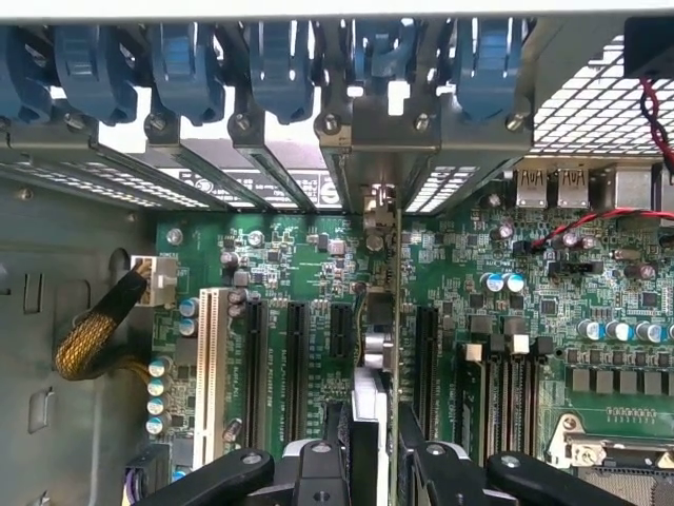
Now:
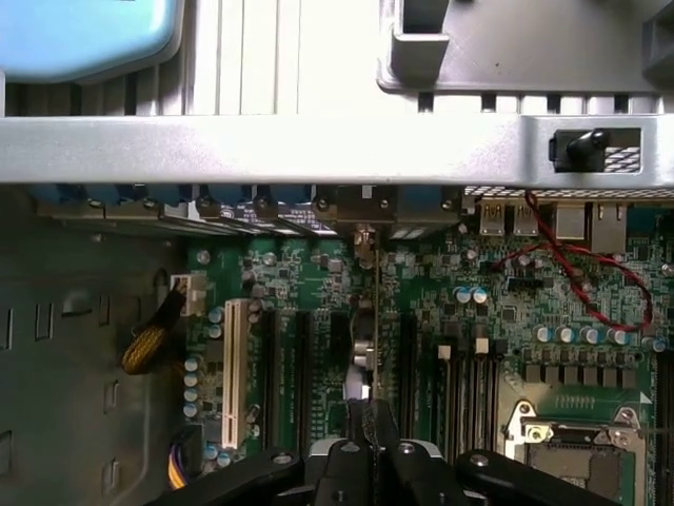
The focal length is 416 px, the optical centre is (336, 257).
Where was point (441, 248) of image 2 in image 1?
[466, 225]
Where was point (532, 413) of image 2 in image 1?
[579, 429]
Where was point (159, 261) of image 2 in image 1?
[117, 239]
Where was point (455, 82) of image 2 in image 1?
hidden
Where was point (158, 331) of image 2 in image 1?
[104, 321]
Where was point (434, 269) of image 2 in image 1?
[457, 251]
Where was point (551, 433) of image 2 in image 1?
[603, 454]
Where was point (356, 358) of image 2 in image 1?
[367, 358]
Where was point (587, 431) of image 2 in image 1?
[648, 452]
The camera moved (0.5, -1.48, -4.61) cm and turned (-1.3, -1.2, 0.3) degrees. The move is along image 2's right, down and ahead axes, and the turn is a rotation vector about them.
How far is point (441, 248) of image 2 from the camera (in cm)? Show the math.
In image 1: (466, 225)
Lens distortion: small
Without the rotation = (466, 225) rotated by (1.3, 1.2, -0.3) degrees = (476, 215)
Disparity in x = 476 − 441 = 35 px
Pixels from centre = 476 − 336 = 140 px
Depth = (focal length × move right − pixels from centre × move ahead) ÷ disparity = (416 × 0.5 − 140 × (-4.61)) ÷ 35 = (208 − (-645.4)) ÷ 35 = 853.4 ÷ 35 = 24.4 cm
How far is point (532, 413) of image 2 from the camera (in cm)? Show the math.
In image 1: (579, 429)
Lens distortion: small
Without the rotation = (579, 429) rotated by (1.3, 1.2, -0.3) degrees = (589, 419)
Disparity in x = 589 − 532 = 57 px
Pixels from centre = 589 − 336 = 253 px
Depth = (focal length × move right − pixels from centre × move ahead) ÷ disparity = (416 × 0.5 − 253 × (-4.61)) ÷ 57 = (208 − (-1166.33)) ÷ 57 = 1374.33 ÷ 57 = 24.1 cm
